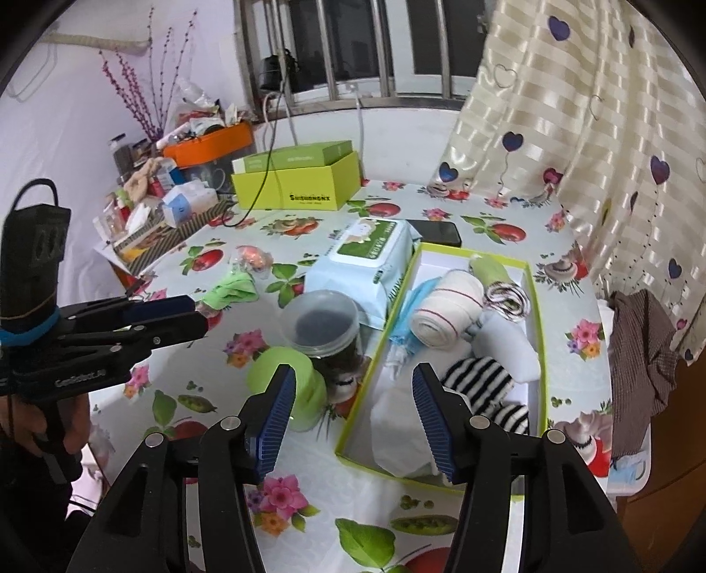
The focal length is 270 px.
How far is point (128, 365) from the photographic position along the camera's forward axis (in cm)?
10.4

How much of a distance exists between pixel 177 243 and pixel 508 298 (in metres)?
0.65

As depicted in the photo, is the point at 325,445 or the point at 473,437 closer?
the point at 473,437

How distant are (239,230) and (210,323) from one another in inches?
10.45

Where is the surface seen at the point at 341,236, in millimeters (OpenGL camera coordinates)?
(-13, 75, -317)

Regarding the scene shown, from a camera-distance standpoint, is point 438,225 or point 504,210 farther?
point 504,210

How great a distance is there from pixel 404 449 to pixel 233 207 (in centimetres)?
67.5

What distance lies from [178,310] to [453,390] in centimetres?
22.5

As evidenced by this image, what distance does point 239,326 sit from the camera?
0.31 metres

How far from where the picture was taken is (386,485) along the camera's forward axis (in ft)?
0.56

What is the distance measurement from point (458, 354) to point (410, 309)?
0.06 metres

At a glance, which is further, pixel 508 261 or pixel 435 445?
pixel 508 261

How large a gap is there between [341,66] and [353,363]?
2.336 feet

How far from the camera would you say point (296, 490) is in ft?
0.57

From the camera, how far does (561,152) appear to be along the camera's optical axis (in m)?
0.34

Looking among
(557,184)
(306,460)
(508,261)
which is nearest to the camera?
(306,460)

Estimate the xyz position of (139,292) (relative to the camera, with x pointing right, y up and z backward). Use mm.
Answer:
(-409, 13, -404)

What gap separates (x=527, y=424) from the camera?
0.17 meters

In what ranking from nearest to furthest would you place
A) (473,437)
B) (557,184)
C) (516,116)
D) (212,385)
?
(473,437)
(212,385)
(516,116)
(557,184)

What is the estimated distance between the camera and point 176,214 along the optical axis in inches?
21.70

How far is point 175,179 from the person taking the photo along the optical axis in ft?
2.11

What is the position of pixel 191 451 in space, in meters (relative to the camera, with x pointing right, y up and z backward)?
(-0.051, -0.048, -0.065)

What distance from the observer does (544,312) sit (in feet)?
0.91
